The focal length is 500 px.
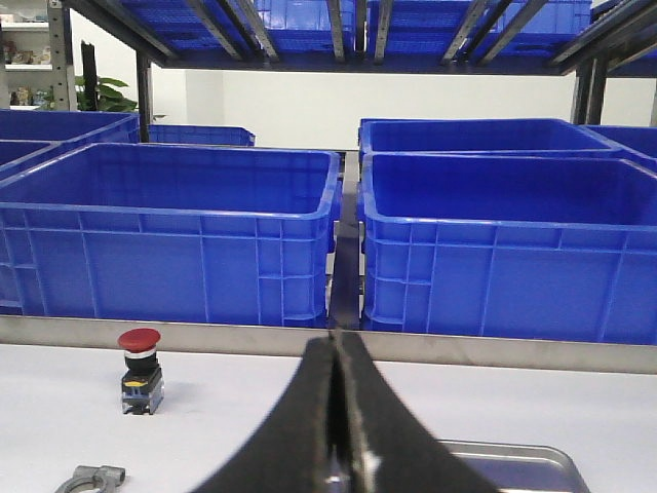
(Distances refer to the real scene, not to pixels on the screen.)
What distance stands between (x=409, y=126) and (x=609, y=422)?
0.749 metres

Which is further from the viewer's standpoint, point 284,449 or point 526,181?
point 526,181

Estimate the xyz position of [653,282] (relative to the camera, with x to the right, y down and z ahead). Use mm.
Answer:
(358, 53, 557)

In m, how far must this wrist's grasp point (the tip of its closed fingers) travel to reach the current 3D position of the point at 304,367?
0.024

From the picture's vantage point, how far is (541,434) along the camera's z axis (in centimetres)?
47.3

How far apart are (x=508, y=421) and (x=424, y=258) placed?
183mm

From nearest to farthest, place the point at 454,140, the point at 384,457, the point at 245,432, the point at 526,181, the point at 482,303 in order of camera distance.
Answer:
1. the point at 384,457
2. the point at 245,432
3. the point at 482,303
4. the point at 526,181
5. the point at 454,140

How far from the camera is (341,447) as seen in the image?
9.5 centimetres

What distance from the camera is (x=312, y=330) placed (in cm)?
60.5

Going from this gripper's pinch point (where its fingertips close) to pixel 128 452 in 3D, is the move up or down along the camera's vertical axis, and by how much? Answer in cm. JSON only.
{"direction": "down", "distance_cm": 15.5}

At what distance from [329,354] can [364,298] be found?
53.5cm

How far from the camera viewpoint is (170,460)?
16.93 inches

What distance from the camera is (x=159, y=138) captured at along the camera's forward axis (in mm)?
2163

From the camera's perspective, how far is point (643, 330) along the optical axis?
58.1cm

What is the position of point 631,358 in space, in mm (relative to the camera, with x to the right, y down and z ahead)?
(350, 142, 583)

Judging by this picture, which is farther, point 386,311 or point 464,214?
point 464,214

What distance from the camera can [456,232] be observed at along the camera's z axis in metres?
0.549

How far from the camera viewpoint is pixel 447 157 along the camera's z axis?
819 millimetres

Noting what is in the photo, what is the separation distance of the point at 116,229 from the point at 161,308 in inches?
4.37

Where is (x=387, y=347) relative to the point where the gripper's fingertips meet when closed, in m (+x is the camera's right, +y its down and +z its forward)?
(0.071, 0.102, 0.485)

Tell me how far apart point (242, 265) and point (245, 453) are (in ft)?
1.719

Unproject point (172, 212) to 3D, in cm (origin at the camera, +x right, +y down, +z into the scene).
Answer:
(-17.1, -2.5, 56.8)

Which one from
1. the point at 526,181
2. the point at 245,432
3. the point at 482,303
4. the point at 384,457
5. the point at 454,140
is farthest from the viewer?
the point at 454,140

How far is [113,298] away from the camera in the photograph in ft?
2.033

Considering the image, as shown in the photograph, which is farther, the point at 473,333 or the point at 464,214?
the point at 464,214

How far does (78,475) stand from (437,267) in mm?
391

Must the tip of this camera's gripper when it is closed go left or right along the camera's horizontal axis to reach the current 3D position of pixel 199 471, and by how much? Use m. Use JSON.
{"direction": "left", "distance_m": 0.106}
